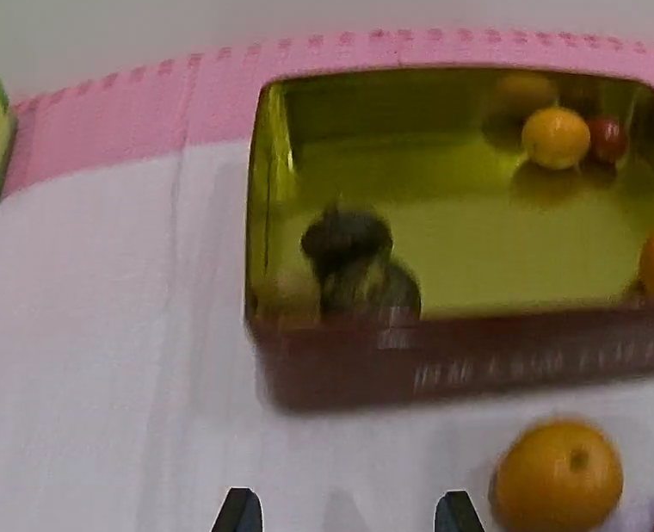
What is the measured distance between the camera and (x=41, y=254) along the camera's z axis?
0.272m

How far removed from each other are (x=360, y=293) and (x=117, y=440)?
0.363ft

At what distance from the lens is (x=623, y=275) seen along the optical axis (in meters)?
0.228

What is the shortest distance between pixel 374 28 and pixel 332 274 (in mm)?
306

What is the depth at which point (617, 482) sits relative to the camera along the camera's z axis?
0.135 meters

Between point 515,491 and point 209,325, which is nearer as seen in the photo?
point 515,491

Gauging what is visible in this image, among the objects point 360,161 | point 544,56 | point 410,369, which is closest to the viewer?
point 410,369

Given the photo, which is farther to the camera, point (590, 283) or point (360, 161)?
point (360, 161)

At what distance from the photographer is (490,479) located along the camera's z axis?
167 mm

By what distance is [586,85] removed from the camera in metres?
0.279

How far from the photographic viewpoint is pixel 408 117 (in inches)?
11.81

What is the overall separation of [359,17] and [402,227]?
25.8cm

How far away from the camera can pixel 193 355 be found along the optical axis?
8.44 inches

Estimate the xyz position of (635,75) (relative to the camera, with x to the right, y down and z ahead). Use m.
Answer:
(0.259, -0.178, 0.383)

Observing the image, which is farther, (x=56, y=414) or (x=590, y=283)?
(x=590, y=283)

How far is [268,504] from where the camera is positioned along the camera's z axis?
167 millimetres

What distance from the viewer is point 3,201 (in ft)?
1.048

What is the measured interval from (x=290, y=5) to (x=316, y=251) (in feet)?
0.966

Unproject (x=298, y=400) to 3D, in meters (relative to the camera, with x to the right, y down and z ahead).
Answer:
(-0.010, 0.047, 0.183)

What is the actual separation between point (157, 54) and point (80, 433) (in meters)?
0.351

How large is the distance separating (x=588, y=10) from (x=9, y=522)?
56.0 centimetres

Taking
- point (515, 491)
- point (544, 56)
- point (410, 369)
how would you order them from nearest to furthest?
point (515, 491)
point (410, 369)
point (544, 56)

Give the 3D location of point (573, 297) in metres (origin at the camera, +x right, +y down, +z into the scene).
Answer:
(0.111, 0.011, 0.221)
